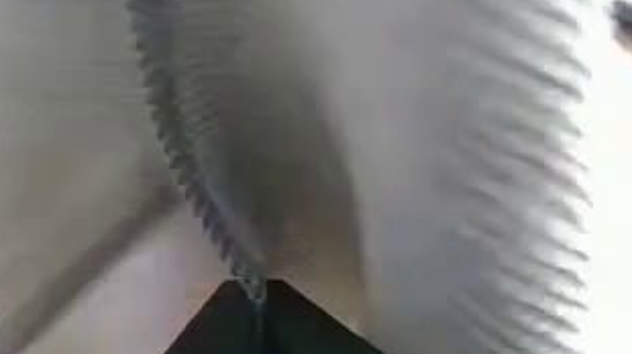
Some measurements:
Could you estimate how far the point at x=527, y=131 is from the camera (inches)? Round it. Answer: approx. 3 inches
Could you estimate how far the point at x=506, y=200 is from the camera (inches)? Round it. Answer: approx. 3 inches
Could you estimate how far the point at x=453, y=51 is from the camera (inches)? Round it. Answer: approx. 3 inches
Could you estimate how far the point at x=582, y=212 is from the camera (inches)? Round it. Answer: approx. 3 inches
